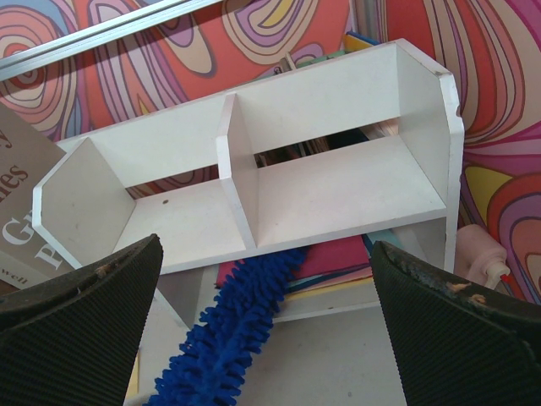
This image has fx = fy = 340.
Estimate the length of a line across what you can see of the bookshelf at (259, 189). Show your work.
Real size ≈ 38.7 cm
Endpoints: (41, 235), (461, 147)
Size in the image = √((461 − 41)² + (235 − 147)²) = 429 px
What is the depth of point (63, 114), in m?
0.67
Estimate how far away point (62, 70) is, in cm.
62.2
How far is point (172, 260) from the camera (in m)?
0.36
